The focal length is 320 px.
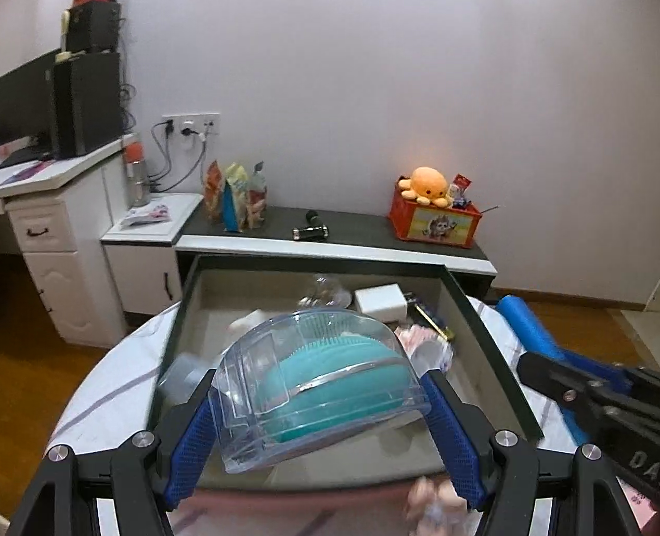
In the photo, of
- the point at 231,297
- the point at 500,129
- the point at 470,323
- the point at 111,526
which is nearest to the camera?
the point at 111,526

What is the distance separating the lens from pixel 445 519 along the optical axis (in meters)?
0.134

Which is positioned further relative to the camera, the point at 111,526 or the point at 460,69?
the point at 460,69

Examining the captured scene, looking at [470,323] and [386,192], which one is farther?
[386,192]

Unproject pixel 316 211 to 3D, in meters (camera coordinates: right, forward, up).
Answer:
(-0.056, 1.326, 0.237)

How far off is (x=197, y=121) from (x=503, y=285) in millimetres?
1752

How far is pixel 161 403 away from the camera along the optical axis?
0.598 feet

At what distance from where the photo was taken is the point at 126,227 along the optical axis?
1.004 meters

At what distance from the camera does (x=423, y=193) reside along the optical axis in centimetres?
113.3

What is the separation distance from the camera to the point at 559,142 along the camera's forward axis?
1192 mm

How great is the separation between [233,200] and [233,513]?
1.008 m

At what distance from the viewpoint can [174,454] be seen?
0.206 ft

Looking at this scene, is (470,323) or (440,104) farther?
(440,104)

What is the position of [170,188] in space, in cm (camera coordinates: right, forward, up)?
(-68.7, 124.0, 35.5)

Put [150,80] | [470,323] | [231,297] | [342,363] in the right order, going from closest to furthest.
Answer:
[342,363]
[470,323]
[231,297]
[150,80]

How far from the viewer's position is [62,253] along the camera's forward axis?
0.782 metres

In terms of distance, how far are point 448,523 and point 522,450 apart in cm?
13.2

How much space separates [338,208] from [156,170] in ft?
2.653

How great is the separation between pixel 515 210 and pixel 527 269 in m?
0.412

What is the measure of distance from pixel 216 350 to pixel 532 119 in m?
1.548

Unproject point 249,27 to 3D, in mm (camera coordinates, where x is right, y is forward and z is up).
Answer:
(-287, 923, 905)

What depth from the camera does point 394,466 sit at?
21.1 centimetres

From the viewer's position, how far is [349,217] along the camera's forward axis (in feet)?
4.341
